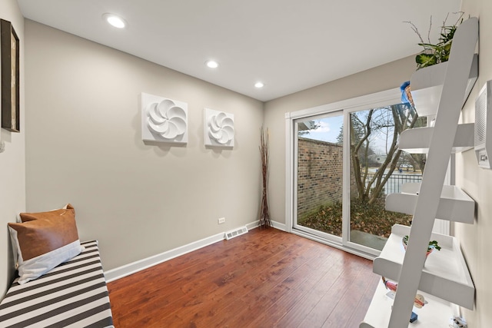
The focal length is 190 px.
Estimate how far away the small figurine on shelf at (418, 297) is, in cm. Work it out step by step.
Edge pixels: (381, 277), (425, 304)
Physical size ~ 30.7 cm
Apparent size = sqrt((425 - 381)**2 + (304 - 277)**2) = 52 px
Distance from the camera = focal length * physical size / apparent size = 190 * 30.7 / 52 = 112.2 cm
